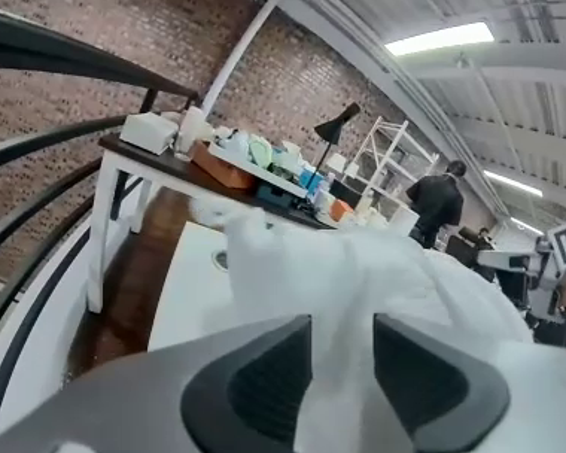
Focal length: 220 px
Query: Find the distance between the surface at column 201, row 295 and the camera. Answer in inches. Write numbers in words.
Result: twelve inches
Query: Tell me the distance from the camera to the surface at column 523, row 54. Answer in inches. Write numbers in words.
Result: thirty-six inches
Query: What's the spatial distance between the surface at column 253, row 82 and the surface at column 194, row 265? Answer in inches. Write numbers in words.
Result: one hundred nine inches
